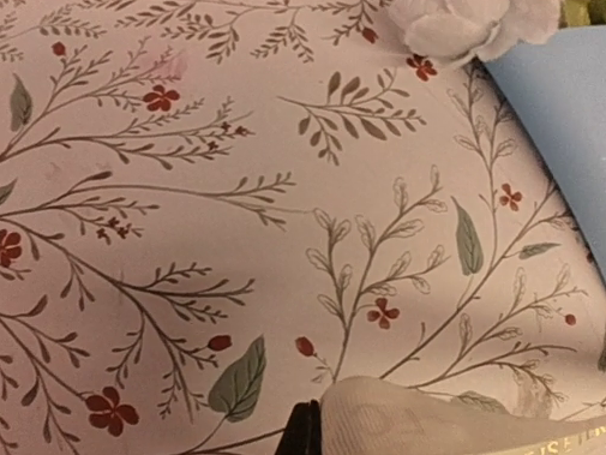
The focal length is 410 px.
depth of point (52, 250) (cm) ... 13.8
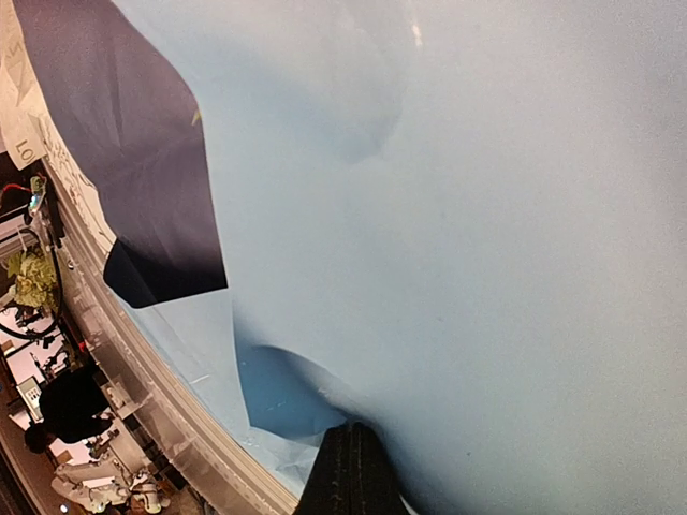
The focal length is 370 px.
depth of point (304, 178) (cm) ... 6.2
